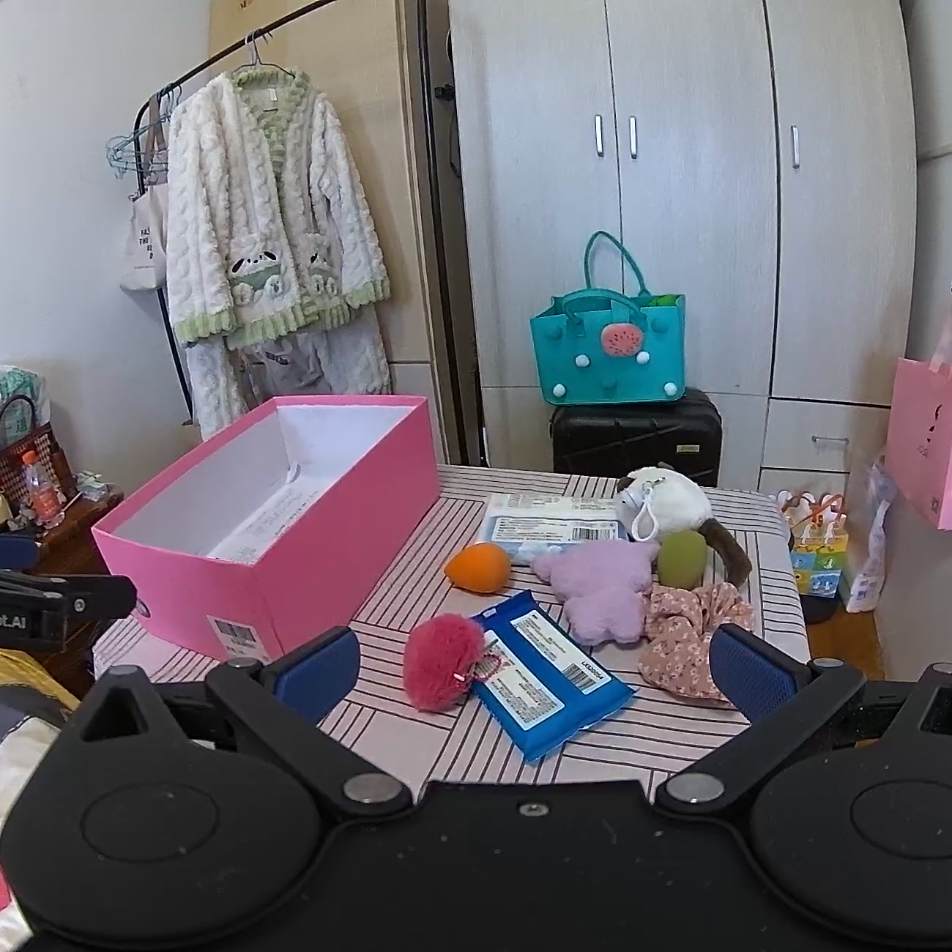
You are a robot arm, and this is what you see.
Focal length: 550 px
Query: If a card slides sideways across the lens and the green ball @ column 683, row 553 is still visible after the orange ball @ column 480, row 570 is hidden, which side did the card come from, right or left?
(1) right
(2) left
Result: (2) left
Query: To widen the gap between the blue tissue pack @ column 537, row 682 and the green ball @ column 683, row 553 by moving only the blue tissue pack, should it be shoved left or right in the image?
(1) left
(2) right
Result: (1) left
